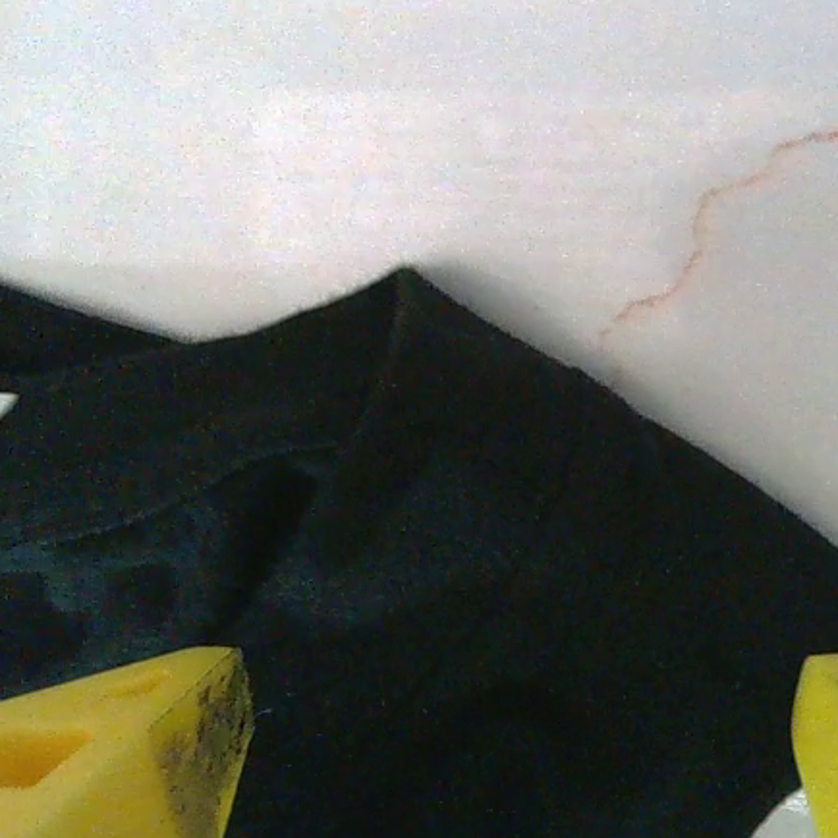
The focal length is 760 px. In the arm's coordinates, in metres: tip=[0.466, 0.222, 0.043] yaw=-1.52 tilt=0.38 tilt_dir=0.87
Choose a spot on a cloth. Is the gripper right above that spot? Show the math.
Cloth: pixel (522, 622)
Spot straight below the gripper: (536, 660)
Gap right in the image ≈ -0.002 m
Gap up in the image ≈ 0.005 m
Image right, in the arm's axes = (cos(yaw), sin(yaw)) = (cos(-1.52), sin(-1.52)) = (0.051, -0.999)
Image up, in the arm's axes = (-sin(yaw), cos(yaw)) = (0.999, 0.051)
Move = gap right · image right + gap up · image up = -0.002 · (0.051, -0.999) + 0.005 · (0.999, 0.051) = (0.005, 0.002) m
Goal = tip + move = (0.466, 0.222) + (0.005, 0.002) = (0.471, 0.224) m
Distance to move = √(0.005² + 0.002²) = 0.005 m
Lined up (within 0.02 m)? 0.005 < 0.02, so yes
